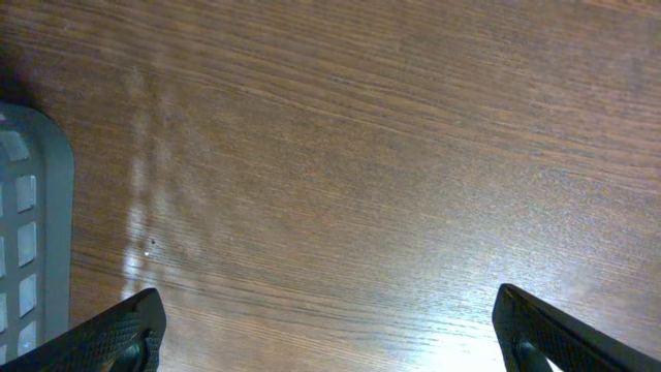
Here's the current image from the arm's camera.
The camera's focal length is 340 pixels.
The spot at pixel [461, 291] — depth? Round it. I'd estimate 26 centimetres.
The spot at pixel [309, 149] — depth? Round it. I'd estimate 24 centimetres.
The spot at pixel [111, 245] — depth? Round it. I'd estimate 27 centimetres.
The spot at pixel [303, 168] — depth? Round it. I'd estimate 24 centimetres.
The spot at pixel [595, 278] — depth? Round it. I'd estimate 25 centimetres.
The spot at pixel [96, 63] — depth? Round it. I'd estimate 23 centimetres.
